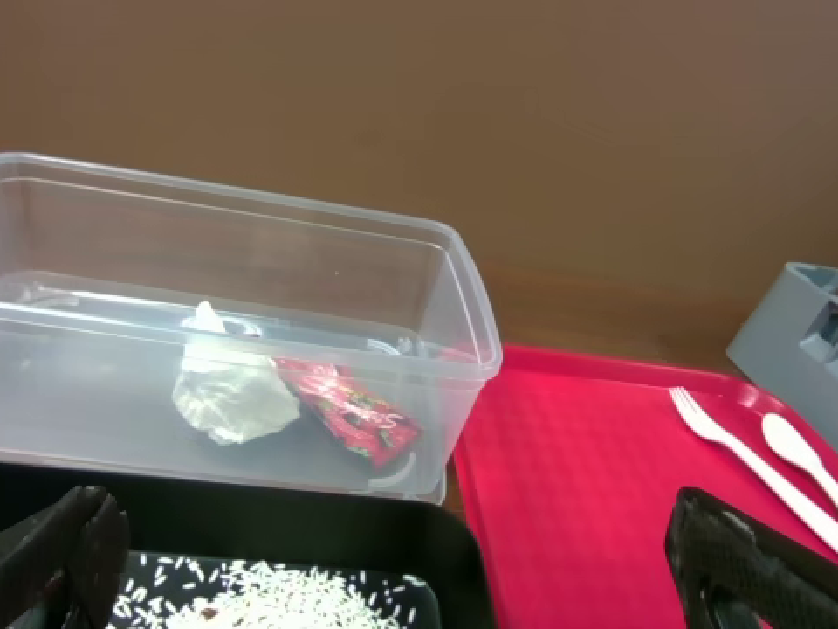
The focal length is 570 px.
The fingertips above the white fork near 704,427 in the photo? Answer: no
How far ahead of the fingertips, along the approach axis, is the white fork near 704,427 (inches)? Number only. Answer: 10.9
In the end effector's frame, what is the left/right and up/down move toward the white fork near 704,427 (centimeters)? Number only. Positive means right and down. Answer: [23.2, 19.1]
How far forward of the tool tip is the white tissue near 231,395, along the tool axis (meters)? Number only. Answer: 0.152
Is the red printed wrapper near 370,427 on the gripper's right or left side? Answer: left
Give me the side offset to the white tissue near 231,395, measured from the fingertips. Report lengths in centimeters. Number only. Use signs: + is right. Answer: -7.8
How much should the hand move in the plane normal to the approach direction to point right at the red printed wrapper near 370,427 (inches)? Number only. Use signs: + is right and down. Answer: [-0.5, 3.9]
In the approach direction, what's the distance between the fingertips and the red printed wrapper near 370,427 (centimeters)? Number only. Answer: 15.7
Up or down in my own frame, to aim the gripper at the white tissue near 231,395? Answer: down
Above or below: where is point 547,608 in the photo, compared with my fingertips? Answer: below
